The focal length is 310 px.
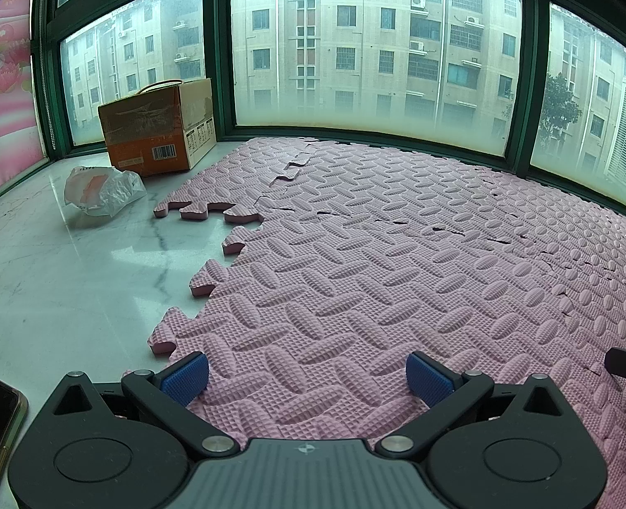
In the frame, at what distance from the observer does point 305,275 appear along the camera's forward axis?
22.0cm

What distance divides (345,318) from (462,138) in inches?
20.35

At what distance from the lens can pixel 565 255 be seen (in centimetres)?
25.9

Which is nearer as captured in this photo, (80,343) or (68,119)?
(80,343)

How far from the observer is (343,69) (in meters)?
0.51

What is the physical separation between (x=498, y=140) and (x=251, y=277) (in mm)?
563

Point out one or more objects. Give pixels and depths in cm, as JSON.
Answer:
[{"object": "white marble floor", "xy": [58, 279], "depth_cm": 22.8}, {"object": "crumpled white plastic bag", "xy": [101, 191], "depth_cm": 31.2}]

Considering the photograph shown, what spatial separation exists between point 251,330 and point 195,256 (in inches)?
4.50

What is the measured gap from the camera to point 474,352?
0.528 ft

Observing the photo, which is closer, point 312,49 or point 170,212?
point 170,212

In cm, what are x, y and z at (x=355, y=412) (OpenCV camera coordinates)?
(2.1, 7.5, 13.3)

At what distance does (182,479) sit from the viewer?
43mm

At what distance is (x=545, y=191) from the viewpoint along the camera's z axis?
421mm

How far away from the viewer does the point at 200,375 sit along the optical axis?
12.7 cm

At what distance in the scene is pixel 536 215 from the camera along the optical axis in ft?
1.09

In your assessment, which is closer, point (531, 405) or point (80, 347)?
point (531, 405)

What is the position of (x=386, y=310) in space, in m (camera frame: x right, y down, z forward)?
(0.048, 0.036, 0.192)

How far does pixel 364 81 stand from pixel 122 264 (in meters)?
0.51
